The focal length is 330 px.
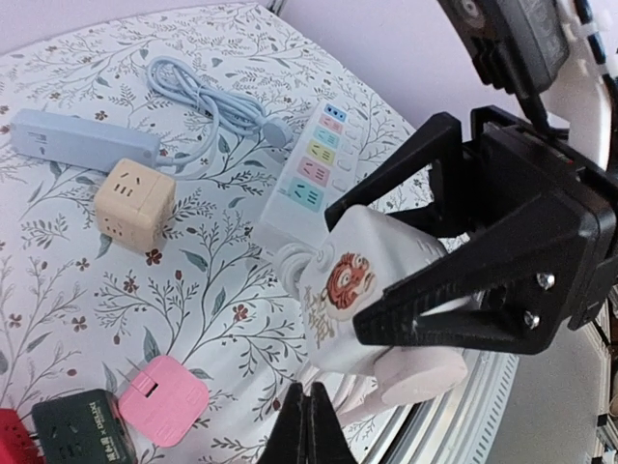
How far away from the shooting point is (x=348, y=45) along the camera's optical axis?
66.9 cm

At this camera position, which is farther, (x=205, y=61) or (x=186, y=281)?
(x=205, y=61)

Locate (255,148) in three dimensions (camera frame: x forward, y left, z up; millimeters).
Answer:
(406, 64, 100)

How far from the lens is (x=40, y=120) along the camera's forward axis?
0.244 metres

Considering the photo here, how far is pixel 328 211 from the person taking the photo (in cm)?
15.1

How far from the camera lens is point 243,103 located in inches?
15.33

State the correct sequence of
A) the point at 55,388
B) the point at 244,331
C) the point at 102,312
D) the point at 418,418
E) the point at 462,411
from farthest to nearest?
the point at 462,411 > the point at 418,418 > the point at 244,331 > the point at 102,312 > the point at 55,388

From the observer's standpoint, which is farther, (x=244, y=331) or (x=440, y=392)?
(x=244, y=331)

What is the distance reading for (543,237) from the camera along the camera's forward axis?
75mm

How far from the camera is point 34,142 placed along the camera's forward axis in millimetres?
250

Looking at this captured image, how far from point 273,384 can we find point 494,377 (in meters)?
0.321

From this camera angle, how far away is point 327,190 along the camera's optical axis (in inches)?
12.83

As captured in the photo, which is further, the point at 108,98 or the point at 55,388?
the point at 108,98

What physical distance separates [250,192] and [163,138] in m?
0.125

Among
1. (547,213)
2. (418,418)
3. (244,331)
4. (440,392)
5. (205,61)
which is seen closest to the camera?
(547,213)

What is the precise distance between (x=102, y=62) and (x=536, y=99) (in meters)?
0.509

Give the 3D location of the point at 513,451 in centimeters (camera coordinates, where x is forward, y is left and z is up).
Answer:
(32.4, -29.0, -31.4)

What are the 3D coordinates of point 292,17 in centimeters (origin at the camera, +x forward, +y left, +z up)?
(71.4, 3.5, 52.6)

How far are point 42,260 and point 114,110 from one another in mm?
207

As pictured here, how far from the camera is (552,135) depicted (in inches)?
4.04

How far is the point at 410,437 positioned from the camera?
291 millimetres

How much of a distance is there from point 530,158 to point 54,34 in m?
0.621

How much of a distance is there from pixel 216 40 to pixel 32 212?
42.7cm
